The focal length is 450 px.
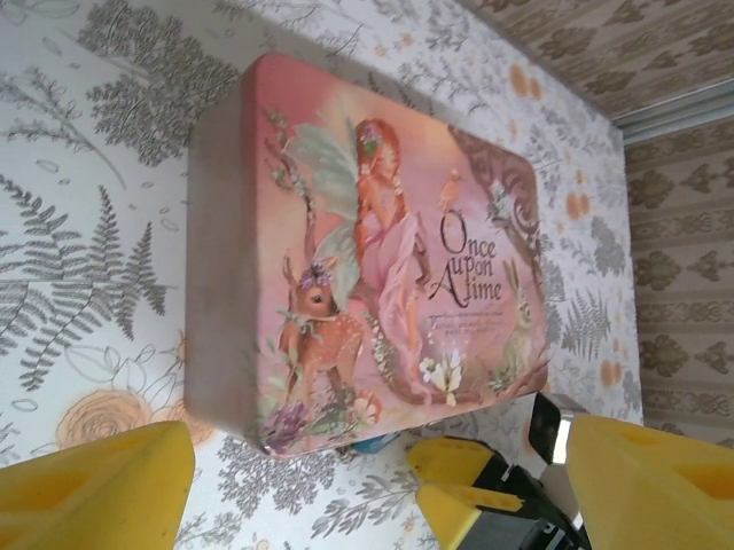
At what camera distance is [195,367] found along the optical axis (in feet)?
0.75

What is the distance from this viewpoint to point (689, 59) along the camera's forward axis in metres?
0.62

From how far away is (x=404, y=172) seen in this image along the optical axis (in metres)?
0.25

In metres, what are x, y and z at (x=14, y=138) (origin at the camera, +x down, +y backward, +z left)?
(-0.063, -0.201, 0.162)

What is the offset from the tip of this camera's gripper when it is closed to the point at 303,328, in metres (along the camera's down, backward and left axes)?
(-0.012, -0.100, 0.031)

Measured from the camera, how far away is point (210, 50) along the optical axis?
269 millimetres

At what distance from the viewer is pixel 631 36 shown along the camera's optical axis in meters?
0.57

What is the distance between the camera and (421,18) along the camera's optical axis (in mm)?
410

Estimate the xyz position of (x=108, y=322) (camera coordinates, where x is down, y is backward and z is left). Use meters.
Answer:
(0.023, -0.220, 0.130)

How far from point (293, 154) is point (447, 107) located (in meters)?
0.27

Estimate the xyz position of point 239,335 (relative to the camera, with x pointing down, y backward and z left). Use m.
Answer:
(0.025, -0.190, 0.056)

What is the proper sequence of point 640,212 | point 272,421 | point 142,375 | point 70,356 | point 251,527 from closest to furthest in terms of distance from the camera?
point 272,421 → point 70,356 → point 142,375 → point 251,527 → point 640,212

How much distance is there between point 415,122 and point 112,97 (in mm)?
163

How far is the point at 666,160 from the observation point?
0.75m

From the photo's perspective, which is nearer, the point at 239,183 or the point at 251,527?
the point at 239,183

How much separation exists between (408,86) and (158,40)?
21.1 cm

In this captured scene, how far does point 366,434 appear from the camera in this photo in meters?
0.21

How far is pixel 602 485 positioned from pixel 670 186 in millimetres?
825

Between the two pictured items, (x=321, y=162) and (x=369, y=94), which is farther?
(x=369, y=94)

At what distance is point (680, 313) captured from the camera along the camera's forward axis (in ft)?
2.34

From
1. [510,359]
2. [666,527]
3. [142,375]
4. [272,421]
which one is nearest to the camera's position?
[666,527]

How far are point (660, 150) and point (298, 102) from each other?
0.78m

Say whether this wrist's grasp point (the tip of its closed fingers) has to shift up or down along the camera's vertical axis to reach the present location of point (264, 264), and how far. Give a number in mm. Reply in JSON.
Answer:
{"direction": "up", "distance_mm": 39}

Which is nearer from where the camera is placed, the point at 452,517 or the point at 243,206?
the point at 243,206

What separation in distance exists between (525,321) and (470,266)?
0.07 m

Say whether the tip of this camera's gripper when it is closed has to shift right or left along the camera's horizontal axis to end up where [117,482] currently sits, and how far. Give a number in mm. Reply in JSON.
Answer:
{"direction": "left", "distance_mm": 41}

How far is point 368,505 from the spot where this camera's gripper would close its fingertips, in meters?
0.26
